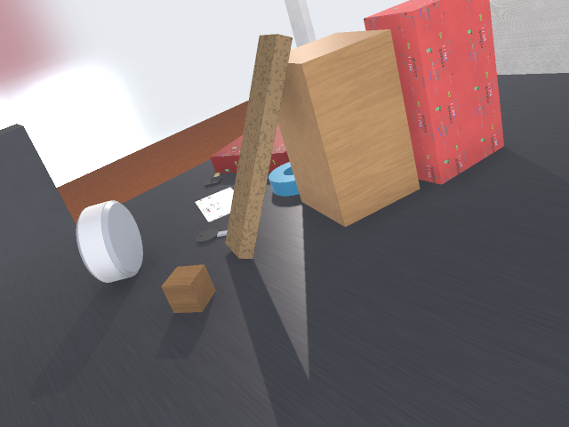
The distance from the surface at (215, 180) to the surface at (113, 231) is 250mm.
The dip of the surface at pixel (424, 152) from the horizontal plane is 90°.
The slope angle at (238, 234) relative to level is 61°.
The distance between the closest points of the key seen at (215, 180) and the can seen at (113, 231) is 174mm.
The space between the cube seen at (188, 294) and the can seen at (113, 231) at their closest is 76mm.
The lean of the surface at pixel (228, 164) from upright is 0°.
